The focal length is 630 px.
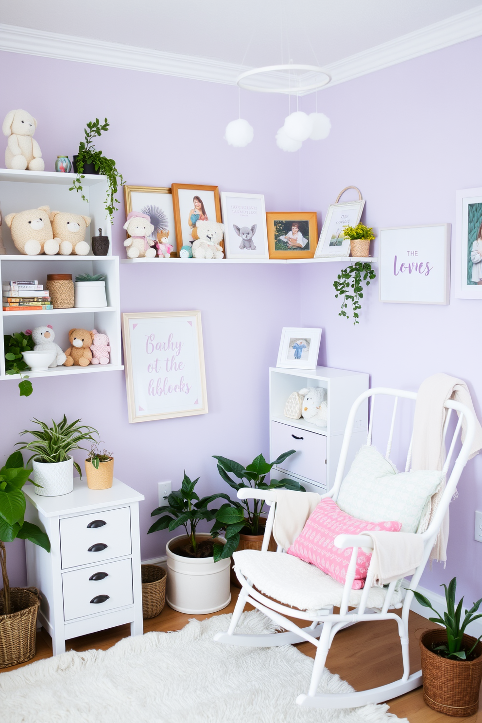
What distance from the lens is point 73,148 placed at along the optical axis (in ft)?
8.73

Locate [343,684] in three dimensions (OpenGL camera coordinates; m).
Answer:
(0.35, -1.10, -2.15)

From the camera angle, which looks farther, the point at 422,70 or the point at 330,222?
the point at 330,222

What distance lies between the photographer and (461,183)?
2473 millimetres

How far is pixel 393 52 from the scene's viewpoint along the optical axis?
268 centimetres

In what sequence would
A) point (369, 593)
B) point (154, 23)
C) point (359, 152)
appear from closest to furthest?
point (369, 593), point (154, 23), point (359, 152)

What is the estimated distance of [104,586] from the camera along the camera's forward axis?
2.43 metres

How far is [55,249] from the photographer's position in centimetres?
242

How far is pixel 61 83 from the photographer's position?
261 cm

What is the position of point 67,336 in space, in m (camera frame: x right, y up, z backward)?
(-0.74, 0.11, -2.70)

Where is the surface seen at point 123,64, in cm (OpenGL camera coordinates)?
(-51, 128, -273)

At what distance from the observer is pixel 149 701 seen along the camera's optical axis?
2109mm

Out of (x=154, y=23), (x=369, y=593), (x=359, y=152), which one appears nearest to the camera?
(x=369, y=593)

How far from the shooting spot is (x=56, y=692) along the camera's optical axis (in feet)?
7.06

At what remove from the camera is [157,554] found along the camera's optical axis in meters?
3.07

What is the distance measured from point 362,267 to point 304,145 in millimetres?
835

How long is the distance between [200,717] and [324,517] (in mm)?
766

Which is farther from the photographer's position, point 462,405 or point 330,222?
point 330,222

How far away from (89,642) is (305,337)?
5.50 ft

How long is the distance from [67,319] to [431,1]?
1.84m

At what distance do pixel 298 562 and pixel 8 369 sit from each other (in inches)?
51.4

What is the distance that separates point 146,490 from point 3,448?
703 mm

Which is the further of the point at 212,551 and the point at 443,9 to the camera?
the point at 212,551
